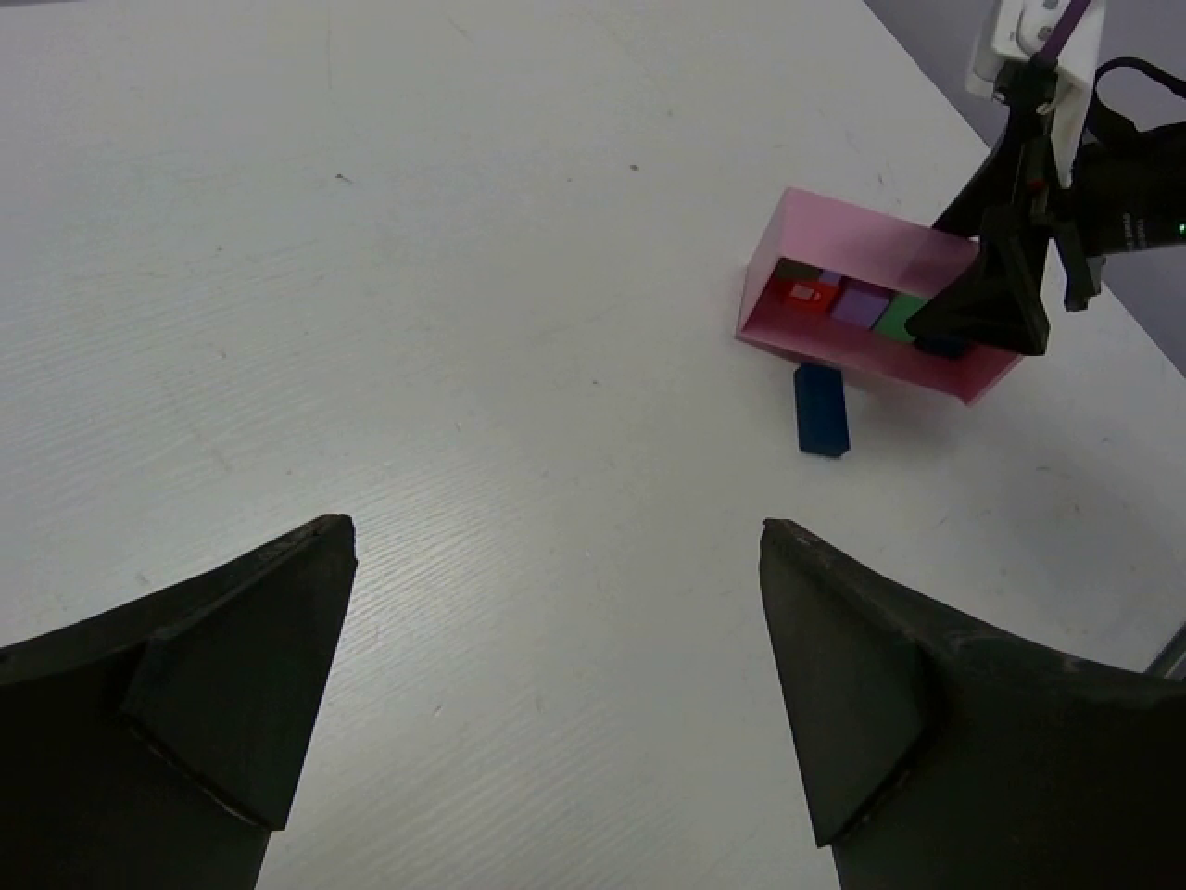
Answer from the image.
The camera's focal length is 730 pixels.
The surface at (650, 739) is 0.0 centimetres above the table.
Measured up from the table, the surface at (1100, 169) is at 19.3 centimetres.
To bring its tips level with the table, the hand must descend 22.5 centimetres.
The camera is 36.3 centimetres above the table.
